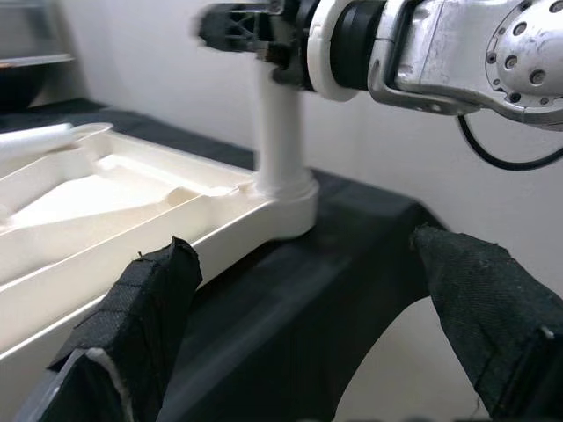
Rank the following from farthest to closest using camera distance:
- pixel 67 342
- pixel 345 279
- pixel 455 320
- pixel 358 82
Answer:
pixel 345 279 → pixel 358 82 → pixel 455 320 → pixel 67 342

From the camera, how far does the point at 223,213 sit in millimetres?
318

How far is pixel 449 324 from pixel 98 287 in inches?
8.26

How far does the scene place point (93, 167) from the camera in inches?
17.29

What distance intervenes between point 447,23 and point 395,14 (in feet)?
0.084

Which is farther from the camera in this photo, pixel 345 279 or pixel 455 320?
pixel 345 279

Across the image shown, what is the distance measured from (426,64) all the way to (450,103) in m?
0.023

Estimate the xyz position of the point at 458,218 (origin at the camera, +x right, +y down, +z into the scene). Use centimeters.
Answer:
(20.5, 0.2, 40.7)

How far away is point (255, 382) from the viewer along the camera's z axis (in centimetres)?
21.5

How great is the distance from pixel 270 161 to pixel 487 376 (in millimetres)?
246

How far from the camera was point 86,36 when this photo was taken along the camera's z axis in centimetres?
72.8

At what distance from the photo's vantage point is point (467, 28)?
15.7 centimetres

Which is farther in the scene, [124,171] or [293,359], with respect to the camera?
[124,171]

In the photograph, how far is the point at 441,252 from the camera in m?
0.093

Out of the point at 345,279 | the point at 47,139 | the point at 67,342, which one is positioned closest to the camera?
the point at 67,342

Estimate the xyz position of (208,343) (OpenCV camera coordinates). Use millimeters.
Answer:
(-45, 77, 215)

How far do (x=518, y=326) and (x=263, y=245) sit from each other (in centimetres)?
25.6

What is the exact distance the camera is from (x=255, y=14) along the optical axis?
209 mm

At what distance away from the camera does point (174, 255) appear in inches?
3.52

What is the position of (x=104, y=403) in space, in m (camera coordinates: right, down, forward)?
(-0.030, 0.032, 0.061)

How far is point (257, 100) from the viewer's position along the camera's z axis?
10.98 inches

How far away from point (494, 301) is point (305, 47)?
0.180 meters

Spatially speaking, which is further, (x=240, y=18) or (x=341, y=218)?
(x=341, y=218)
